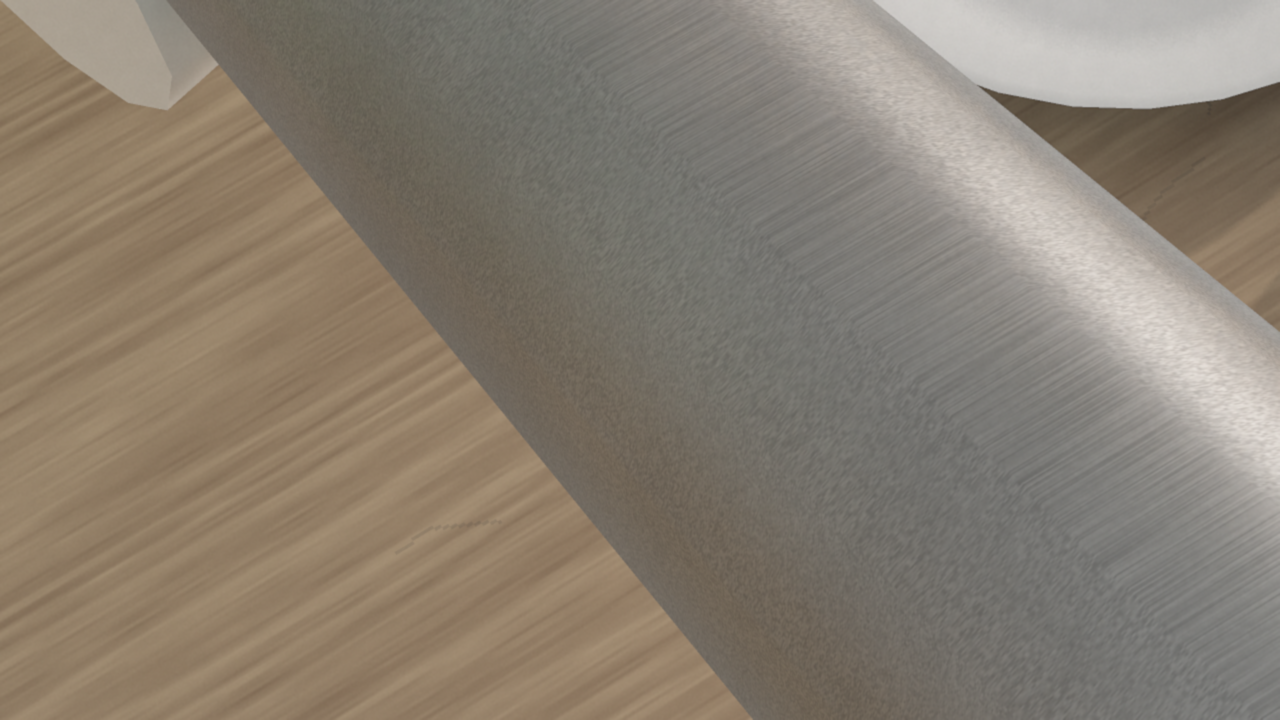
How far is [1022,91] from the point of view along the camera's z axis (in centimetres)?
66.4

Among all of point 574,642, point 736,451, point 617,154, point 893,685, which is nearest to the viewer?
point 893,685

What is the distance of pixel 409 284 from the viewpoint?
40.1 cm

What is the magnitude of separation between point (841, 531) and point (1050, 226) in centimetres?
4.4

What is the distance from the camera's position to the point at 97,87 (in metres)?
0.686

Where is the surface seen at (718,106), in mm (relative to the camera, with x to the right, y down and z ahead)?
(9, -29, 356)

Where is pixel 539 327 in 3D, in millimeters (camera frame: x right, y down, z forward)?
(-12, -4, 362)

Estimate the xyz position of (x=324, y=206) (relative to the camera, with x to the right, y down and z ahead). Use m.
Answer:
(-0.068, -0.033, 0.677)

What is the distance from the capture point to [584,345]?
1.160 ft

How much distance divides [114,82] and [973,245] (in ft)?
0.842

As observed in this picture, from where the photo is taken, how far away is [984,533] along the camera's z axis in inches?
11.78

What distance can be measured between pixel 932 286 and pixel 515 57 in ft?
0.254

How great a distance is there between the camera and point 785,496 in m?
0.319

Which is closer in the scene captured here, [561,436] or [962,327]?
[962,327]

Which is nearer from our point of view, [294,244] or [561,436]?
[561,436]

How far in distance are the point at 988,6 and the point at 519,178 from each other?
33.3 cm

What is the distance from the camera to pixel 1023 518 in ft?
0.974

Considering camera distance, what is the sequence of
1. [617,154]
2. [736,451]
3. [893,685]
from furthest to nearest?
[617,154] > [736,451] > [893,685]

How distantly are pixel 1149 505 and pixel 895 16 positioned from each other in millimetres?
391

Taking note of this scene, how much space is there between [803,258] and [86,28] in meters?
0.234

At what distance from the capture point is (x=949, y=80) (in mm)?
368

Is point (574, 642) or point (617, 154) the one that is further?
point (574, 642)

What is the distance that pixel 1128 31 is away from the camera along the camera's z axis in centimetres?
68.2
